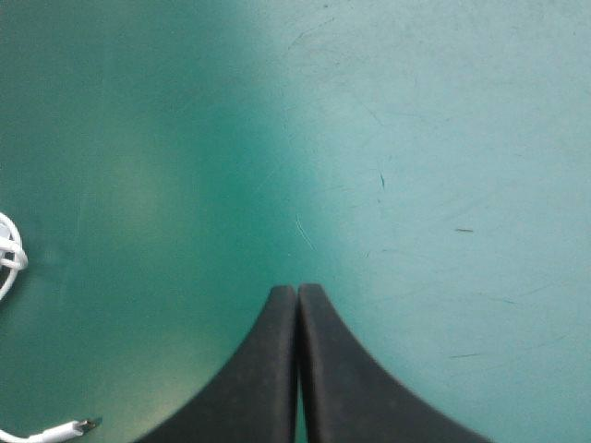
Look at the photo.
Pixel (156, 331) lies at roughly 25.0 centimetres from the camera.
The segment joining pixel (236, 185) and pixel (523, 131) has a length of 16.3 centimetres.
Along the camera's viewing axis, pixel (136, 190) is 28.5 centimetres out.
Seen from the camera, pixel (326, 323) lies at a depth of 9.4 centimetres.
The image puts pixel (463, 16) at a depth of 28.5 centimetres.
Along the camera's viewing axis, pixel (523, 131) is 25.1 centimetres out.
